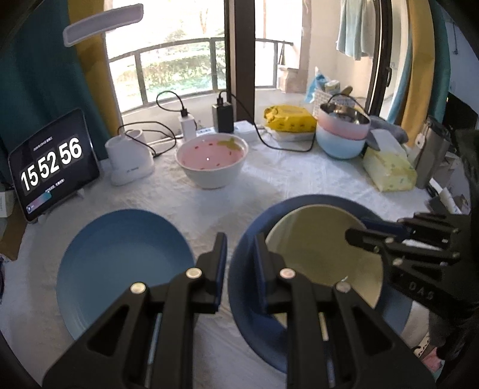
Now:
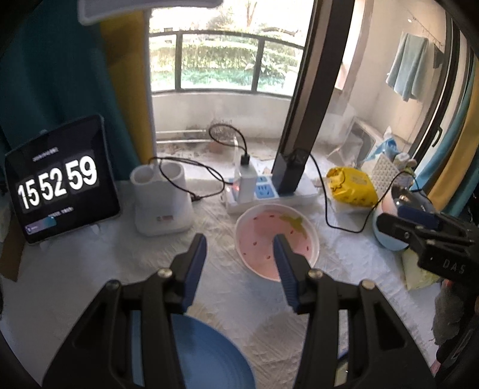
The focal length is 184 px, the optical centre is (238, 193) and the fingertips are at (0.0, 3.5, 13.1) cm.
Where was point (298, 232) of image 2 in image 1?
[234, 151]
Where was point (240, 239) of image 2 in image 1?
[184, 160]
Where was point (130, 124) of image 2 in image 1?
[102, 110]
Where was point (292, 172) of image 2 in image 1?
[223, 112]
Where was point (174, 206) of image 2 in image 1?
[139, 160]
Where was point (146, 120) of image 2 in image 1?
[113, 107]
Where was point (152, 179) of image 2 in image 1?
[121, 141]
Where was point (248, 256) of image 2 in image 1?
[190, 167]
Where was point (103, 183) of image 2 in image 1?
[86, 154]
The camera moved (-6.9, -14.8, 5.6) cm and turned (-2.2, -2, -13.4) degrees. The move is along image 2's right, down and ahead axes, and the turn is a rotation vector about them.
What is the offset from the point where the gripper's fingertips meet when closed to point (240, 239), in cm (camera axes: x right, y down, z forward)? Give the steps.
In image 1: (184, 160)
Lens distortion: small
With the camera's turn undone = (184, 160) rotated by (2.2, 2, 13.4) degrees = (200, 142)
Shift in y = 142 - 239 = -97 px
Pixels from centre = 142 - 193 = -51 px
Depth = (focal length * move down - pixels from centre * move ahead) / shift = (184 * (-14.8) - (-51) * 5.6) / (-97) = (-2723.2 - (-285.6)) / (-97) = -2437.6 / (-97) = 25.1 cm
Right of the camera: about 0.3 cm
Down from the camera: about 6.5 cm
From the fingertips = (right, down, depth) - fingertips = (0.3, 6.5, 25.1) - (0.0, 3.5, 13.1) = (0.3, 3.0, 12.0) cm
Between the fingers? no
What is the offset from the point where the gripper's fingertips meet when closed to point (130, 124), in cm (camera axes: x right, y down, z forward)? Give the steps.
In image 1: (102, 110)
Lens distortion: too large to triangulate
Depth: about 23.6 cm
Right of the camera: about -16.7 cm
Down from the camera: about -10.7 cm
From the fingertips = (right, down, depth) - fingertips = (-16.7, -10.7, 23.6) - (0.0, 3.5, 13.1) = (-16.7, -14.2, 10.5) cm
Between the fingers? no
